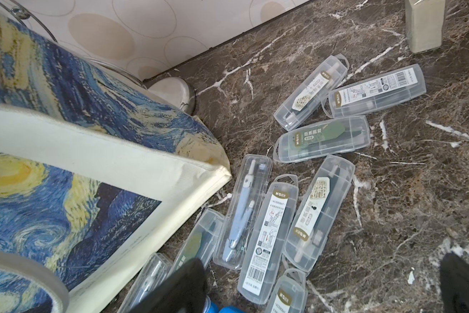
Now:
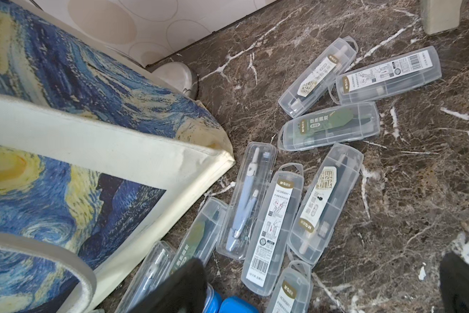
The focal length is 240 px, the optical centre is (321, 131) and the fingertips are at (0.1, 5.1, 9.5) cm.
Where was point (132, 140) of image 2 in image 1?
[136, 154]
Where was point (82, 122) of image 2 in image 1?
[93, 136]
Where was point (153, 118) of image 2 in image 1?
[155, 133]
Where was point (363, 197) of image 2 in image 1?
[355, 206]
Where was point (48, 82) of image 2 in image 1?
[62, 97]
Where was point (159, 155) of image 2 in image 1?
[159, 168]
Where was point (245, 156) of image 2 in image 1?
[242, 168]
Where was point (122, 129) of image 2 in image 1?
[128, 143]
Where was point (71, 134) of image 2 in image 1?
[80, 146]
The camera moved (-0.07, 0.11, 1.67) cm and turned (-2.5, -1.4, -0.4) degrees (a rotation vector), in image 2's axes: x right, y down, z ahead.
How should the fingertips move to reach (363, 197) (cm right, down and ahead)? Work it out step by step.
Match in image 1: (355, 206)
Lens distortion: small
With the camera's turn undone = (355, 206) rotated by (2.5, 1.4, 0.4) degrees = (360, 195)
Shift in x = 360 - 363 = -3 px, too small to triangulate
Depth by eye ≈ 27.7 cm
Right of the camera ≈ 4.9 cm
Down from the camera ≈ 7.0 cm
Offset = (right, down, depth) - fingertips = (4.9, 7.0, 27.7) - (0.1, 5.1, 9.5) = (4.8, 1.9, 18.2) cm
If I closed now, would that point be between the fingertips? no
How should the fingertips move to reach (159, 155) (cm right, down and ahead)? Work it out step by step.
Match in image 1: (159, 168)
Lens distortion: small
With the camera's turn undone = (159, 168) rotated by (2.5, 1.4, 0.4) degrees = (168, 156)
Shift in x = 168 - 159 = 9 px, too small to triangulate
Depth by eye ≈ 26.7 cm
Right of the camera ≈ -18.1 cm
Down from the camera ≈ 2.5 cm
Offset = (right, down, depth) - fingertips = (-18.1, 2.5, 26.7) - (0.1, 5.1, 9.5) = (-18.2, -2.6, 17.2) cm
If I closed now, would that point be between the fingertips? no
